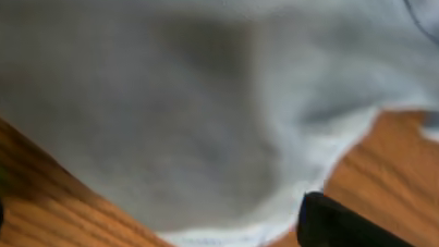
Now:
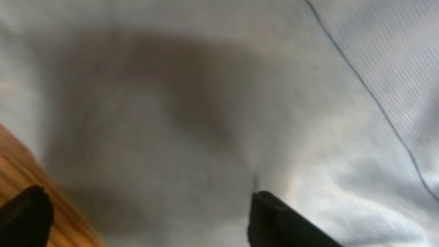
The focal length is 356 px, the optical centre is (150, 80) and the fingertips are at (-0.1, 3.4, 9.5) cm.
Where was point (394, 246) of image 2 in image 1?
[385, 106]
